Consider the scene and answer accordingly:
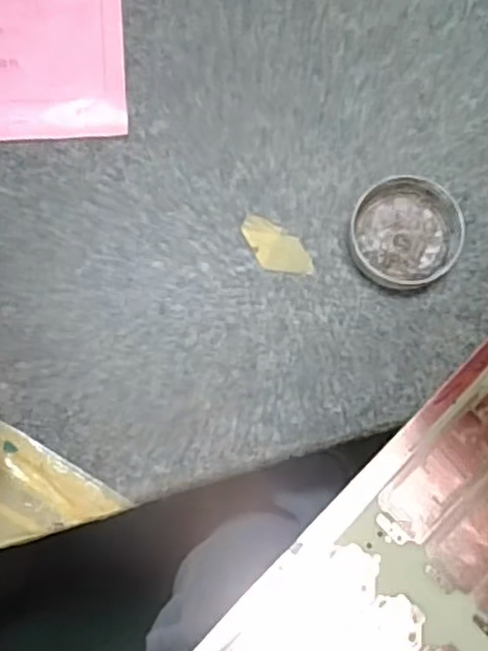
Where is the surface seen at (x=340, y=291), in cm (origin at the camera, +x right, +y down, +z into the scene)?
(5.1, -1.7, 37.9)

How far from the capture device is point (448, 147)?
39.7cm

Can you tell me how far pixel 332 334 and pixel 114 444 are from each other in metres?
0.126

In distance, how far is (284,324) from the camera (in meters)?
0.372

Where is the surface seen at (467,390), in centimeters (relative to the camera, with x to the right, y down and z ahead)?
(9.4, 2.8, 30.0)

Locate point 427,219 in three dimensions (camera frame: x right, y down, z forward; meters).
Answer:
(0.097, -0.055, 0.384)

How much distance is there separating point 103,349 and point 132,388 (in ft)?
0.083

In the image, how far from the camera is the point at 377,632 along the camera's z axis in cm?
28.2

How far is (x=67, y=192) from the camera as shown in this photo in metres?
0.380

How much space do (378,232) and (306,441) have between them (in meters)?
0.117

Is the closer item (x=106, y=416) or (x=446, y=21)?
(x=106, y=416)

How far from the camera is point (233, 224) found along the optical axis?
1.246ft

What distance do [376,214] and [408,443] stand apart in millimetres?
141

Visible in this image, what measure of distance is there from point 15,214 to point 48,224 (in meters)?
0.018

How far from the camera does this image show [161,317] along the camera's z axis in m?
0.368

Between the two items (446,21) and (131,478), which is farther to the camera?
(446,21)

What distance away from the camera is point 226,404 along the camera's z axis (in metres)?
0.360

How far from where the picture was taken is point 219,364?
1.198ft

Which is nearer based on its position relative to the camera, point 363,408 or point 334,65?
point 363,408

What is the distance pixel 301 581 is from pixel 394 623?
0.044 metres

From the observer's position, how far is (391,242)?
0.382 m
